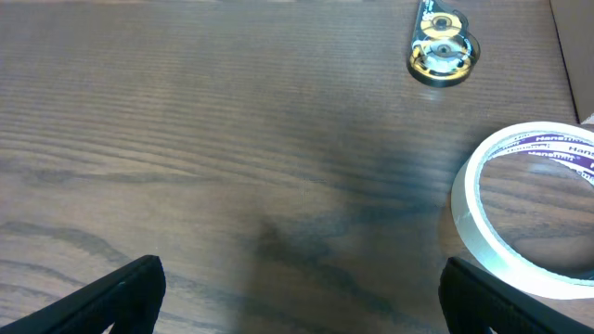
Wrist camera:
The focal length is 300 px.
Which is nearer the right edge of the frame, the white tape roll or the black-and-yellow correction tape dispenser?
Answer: the white tape roll
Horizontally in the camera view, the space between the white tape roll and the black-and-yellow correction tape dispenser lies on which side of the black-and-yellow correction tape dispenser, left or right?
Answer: right
